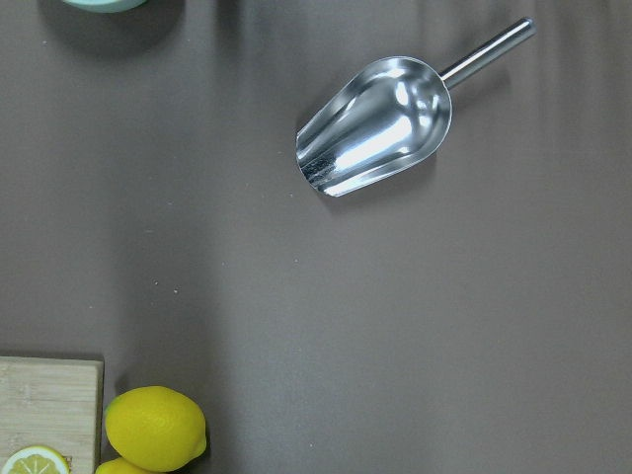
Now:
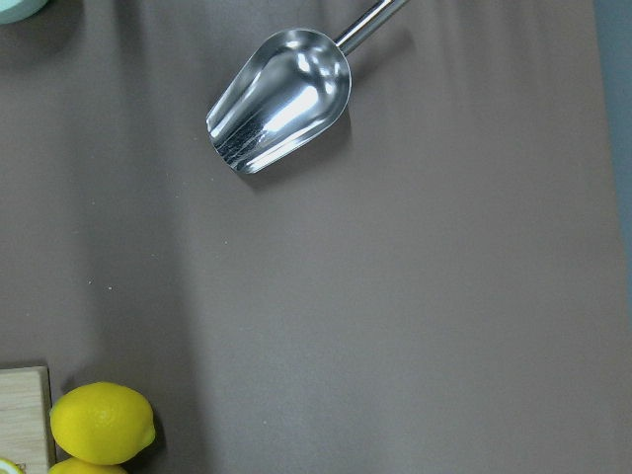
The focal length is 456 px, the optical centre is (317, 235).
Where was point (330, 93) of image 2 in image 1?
[425, 126]
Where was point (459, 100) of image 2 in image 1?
[548, 148]
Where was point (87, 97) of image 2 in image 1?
[177, 96]
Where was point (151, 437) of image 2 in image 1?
[202, 448]
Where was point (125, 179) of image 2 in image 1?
[205, 184]
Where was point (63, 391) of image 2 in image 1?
[116, 389]
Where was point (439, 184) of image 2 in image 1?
[516, 230]
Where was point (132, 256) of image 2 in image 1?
[202, 262]
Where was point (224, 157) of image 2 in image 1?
[307, 176]
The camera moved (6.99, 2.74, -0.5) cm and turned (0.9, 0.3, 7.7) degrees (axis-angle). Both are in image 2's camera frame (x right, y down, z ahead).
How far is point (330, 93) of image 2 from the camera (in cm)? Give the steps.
Match in image 1: (425, 126)
Lens distortion: small
With the camera's turn undone = (425, 126) rotated by (-0.9, -0.3, -7.7) degrees = (407, 120)
Shift in x = 407 - 330 = 77 px
Pixels from centre = 407 - 317 = 90 px
Depth = (focal length × move right - pixels from centre × move ahead) / shift = (456 × 6.99 - 90 × (-0.5)) / 77 = (3187.44 - (-45)) / 77 = 3232.44 / 77 = 42.0 cm
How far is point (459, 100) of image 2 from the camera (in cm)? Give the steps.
Match in image 1: (548, 148)
Lens distortion: small
With the camera's turn undone = (548, 148) rotated by (-0.9, -0.3, -7.7) degrees = (531, 126)
Shift in x = 531 - 459 = 72 px
Pixels from centre = 531 - 317 = 214 px
Depth = (focal length × move right - pixels from centre × move ahead) / shift = (456 × 6.99 - 214 × (-0.5)) / 72 = (3187.44 - (-107)) / 72 = 3294.44 / 72 = 45.8 cm
